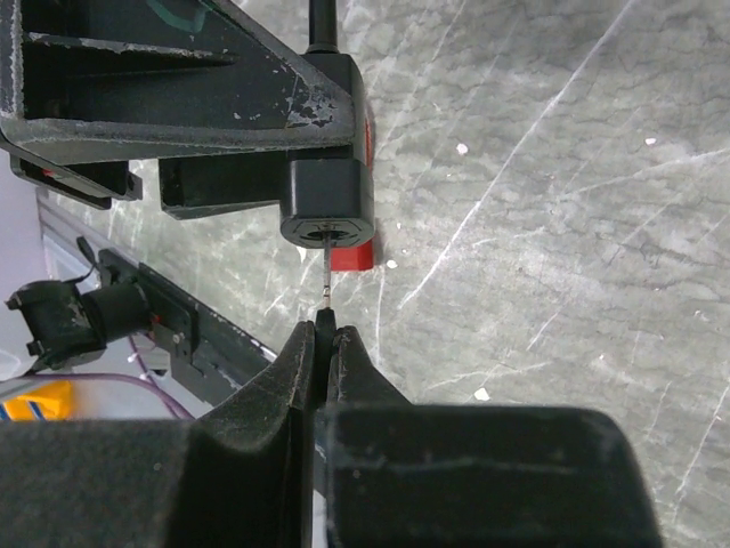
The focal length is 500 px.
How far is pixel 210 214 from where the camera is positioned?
0.199 m

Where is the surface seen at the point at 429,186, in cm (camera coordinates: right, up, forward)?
(4.1, 5.5, 31.6)

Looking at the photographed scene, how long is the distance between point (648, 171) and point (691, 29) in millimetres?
62

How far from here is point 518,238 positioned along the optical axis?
0.289 metres

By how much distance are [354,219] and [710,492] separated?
0.850 ft

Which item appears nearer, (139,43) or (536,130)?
(139,43)

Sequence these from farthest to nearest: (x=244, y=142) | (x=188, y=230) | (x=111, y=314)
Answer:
(x=111, y=314), (x=188, y=230), (x=244, y=142)

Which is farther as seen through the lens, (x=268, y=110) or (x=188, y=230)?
(x=188, y=230)

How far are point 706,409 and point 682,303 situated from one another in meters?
0.057

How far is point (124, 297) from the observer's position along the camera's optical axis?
54.9cm

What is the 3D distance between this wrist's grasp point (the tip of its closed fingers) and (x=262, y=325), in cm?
32.7

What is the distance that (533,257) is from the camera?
11.30 inches

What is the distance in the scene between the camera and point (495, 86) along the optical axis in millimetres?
274

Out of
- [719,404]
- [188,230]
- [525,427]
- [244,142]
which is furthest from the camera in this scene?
[188,230]

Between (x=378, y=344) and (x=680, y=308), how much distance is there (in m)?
0.199

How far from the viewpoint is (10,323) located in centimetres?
44.3

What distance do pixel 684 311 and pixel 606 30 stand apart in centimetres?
14.1

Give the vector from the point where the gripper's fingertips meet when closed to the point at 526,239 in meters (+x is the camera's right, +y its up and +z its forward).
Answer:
(0.103, 0.038, 0.138)

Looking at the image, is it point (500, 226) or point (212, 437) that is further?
point (500, 226)

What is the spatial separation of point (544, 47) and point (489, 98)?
0.037 metres

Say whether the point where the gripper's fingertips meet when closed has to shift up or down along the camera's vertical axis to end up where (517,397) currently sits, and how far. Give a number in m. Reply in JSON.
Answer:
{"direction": "down", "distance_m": 0.061}

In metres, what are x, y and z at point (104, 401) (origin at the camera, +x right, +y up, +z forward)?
(-0.410, -0.200, 0.763)

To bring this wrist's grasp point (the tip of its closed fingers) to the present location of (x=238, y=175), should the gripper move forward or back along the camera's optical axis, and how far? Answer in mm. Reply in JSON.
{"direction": "forward", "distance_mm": 36}

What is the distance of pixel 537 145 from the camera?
269 millimetres

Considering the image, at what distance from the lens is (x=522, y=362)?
12.17 inches

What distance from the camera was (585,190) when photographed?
0.260 meters

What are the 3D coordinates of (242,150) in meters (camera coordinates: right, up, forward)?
(-0.032, 0.033, 0.129)
